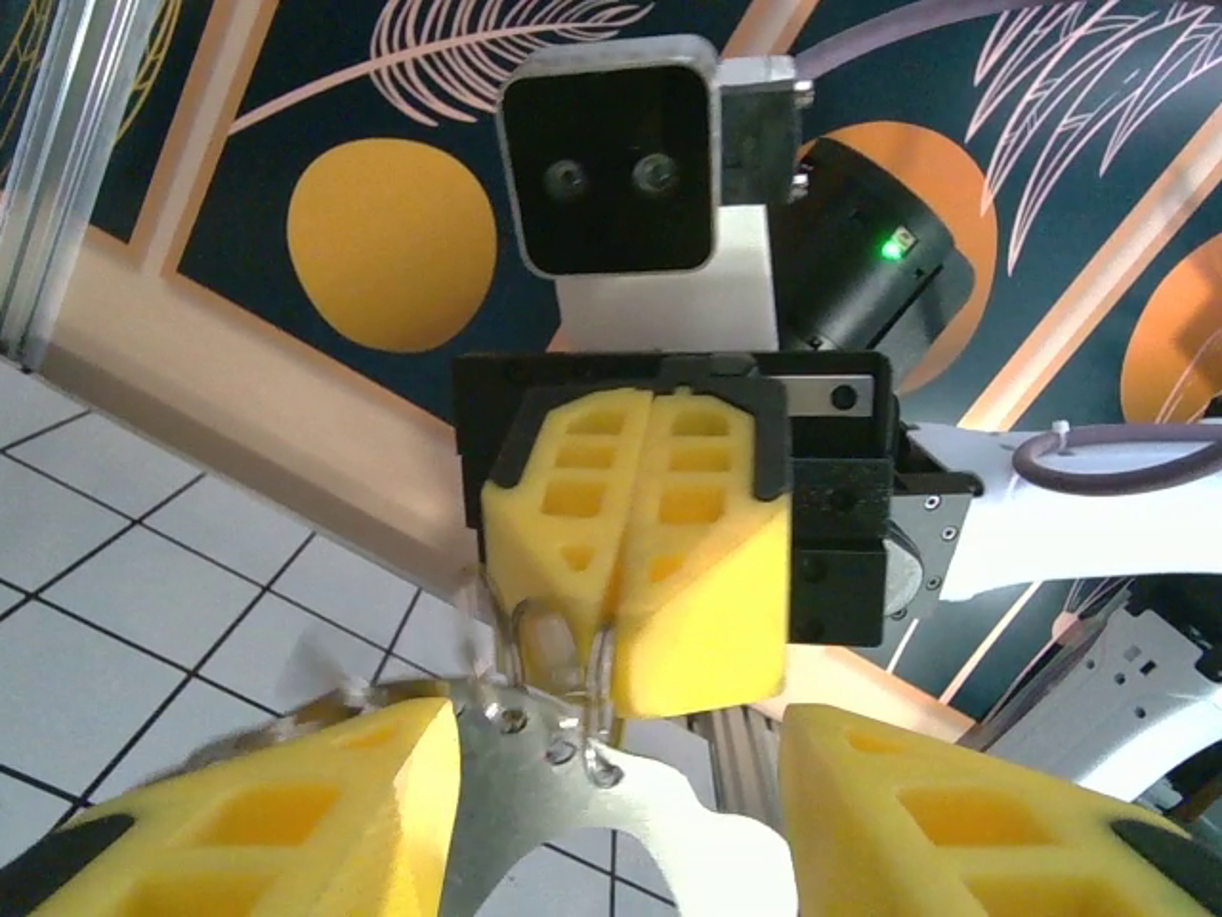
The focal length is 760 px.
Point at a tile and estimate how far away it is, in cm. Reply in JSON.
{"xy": [146, 591], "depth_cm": 48.7}
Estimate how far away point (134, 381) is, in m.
0.678
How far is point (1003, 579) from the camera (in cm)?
30.6
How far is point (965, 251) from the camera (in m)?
0.624
